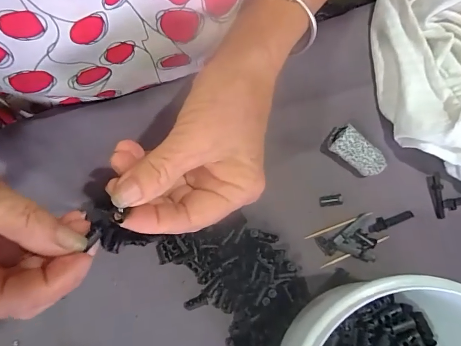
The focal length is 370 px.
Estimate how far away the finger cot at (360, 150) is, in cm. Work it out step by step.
Endpoints: (332, 131), (380, 173)
Physical span ≈ 5.2 cm
Span in pixels = √((380 − 332)² + (173 − 131)²) = 64 px
Distance from the camera = focal length × physical span / span in pixels = 370 × 5.2 / 64 = 30.1 cm
